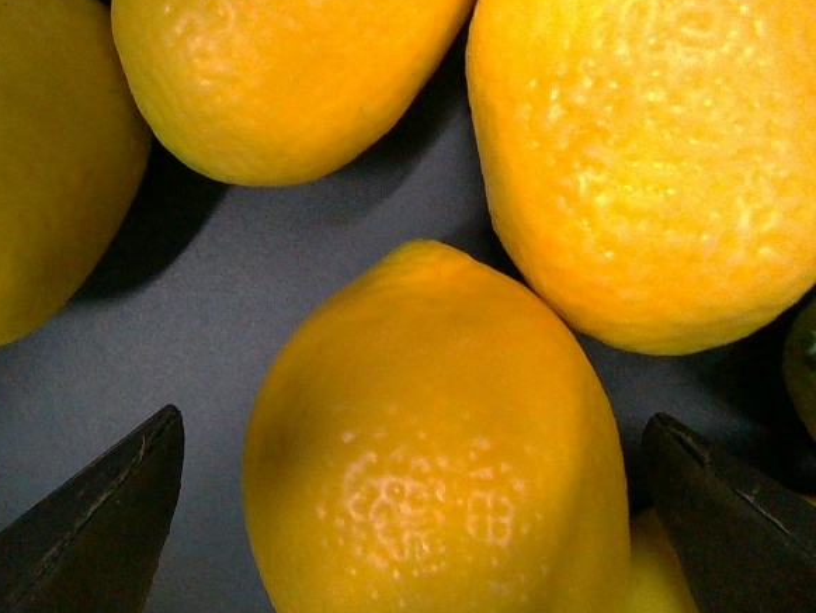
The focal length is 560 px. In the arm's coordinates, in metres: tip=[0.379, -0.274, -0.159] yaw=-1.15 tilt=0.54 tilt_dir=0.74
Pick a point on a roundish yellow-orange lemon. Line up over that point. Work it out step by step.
Roundish yellow-orange lemon: at (436, 452)
Spot straight below the gripper: (410, 430)
Error right in the image: about 0.007 m
Error up in the image: about 0.005 m (measured parallel to the ground, though from here the point appears below the landing spot)
Image right, in the arm's axes = (cos(yaw), sin(yaw)) = (cos(-1.15), sin(-1.15)) = (0.408, -0.913)
Image up, in the arm's axes = (-sin(yaw), cos(yaw)) = (0.913, 0.408)
Move = error right * image right + error up * image up = 0.007 * (0.408, -0.913) + 0.005 * (0.913, 0.408) = (0.007, -0.004) m
New position = tip + move = (0.379, -0.274) + (0.007, -0.004) = (0.386, -0.278) m
Length of the move = sqrt(0.007^2 + (-0.004)^2) = 0.008 m
Lined up already (within 0.02 m)? 0.008 < 0.02, so yes
